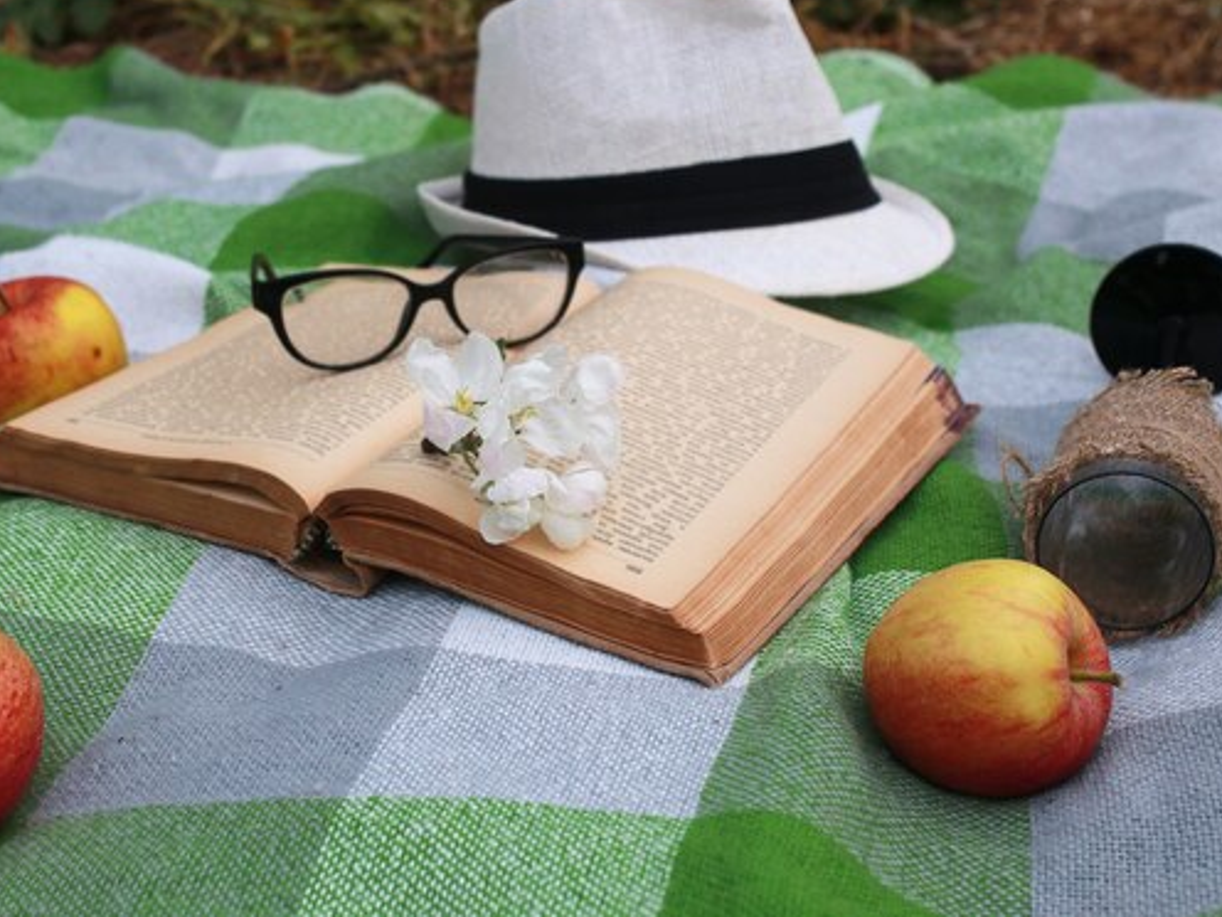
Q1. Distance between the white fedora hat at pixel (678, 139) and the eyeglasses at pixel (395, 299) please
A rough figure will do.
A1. Around 15 centimeters

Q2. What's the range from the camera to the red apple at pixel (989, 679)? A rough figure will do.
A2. Around 76 centimeters

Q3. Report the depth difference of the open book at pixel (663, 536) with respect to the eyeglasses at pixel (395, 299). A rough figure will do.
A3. Around -15 centimeters

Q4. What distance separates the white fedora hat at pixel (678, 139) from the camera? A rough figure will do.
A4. Around 106 centimeters

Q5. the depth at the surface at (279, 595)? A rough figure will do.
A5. Around 85 centimeters

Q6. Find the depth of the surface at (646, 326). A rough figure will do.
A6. Around 93 centimeters

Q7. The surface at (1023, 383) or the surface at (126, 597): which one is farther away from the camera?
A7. The surface at (1023, 383)

